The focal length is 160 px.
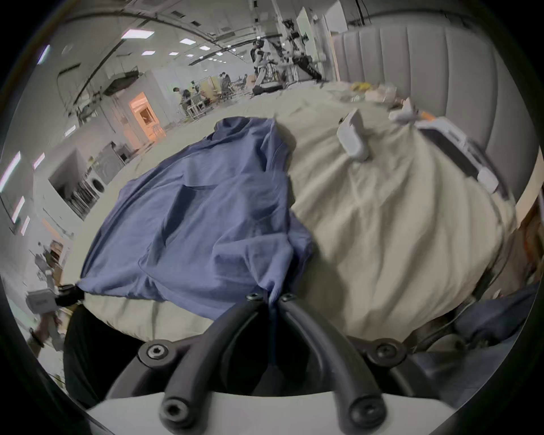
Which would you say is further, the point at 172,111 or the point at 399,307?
the point at 172,111

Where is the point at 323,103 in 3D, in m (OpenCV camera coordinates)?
(0.161, -0.362, 0.409)

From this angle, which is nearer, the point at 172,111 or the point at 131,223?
the point at 131,223

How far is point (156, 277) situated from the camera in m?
0.152

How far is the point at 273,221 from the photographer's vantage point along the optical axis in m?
0.160

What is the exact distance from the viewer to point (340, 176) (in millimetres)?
189

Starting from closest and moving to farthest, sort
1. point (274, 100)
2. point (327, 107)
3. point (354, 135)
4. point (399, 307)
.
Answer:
point (399, 307), point (354, 135), point (327, 107), point (274, 100)

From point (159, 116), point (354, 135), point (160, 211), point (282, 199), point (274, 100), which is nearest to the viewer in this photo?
point (282, 199)

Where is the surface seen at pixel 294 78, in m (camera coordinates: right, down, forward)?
(0.622, -3.817, 3.298)

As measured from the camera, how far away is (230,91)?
4.802 meters

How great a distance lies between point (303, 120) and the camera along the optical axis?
0.341 metres

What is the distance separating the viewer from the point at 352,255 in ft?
0.413

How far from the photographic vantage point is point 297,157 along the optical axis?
24.0 centimetres

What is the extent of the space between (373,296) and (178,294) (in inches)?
7.13

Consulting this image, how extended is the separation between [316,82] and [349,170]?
104.23 inches

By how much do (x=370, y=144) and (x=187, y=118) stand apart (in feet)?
21.773

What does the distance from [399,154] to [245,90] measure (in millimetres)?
6791

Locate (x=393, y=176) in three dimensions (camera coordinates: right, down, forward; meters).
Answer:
(0.158, -0.053, 0.166)

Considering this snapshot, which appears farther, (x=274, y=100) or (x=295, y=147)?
(x=274, y=100)

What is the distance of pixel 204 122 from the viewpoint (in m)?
0.673

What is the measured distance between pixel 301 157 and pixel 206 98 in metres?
6.960

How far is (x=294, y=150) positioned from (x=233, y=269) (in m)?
0.214

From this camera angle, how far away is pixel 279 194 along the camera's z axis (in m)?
0.188
